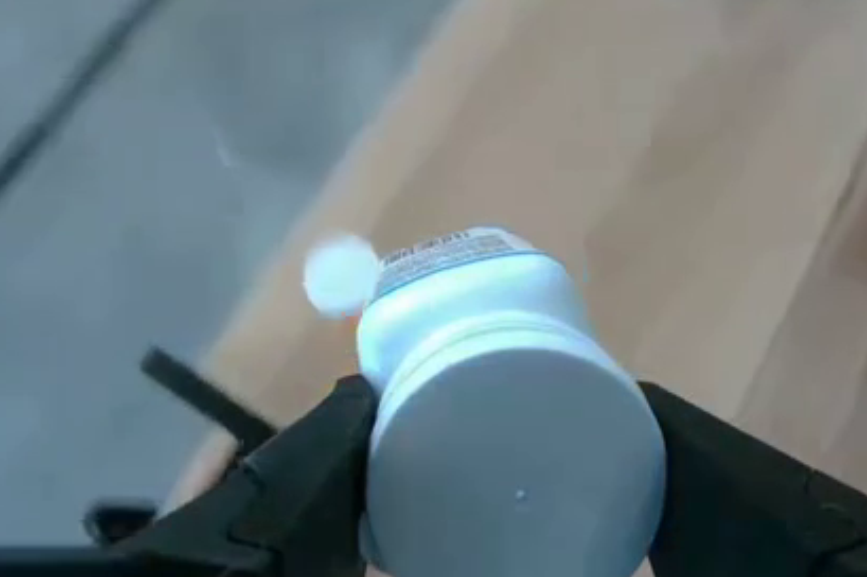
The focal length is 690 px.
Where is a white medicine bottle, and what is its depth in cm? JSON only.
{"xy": [499, 438], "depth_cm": 8.5}
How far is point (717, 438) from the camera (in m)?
0.083
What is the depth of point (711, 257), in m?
0.273
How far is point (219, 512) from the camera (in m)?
0.064
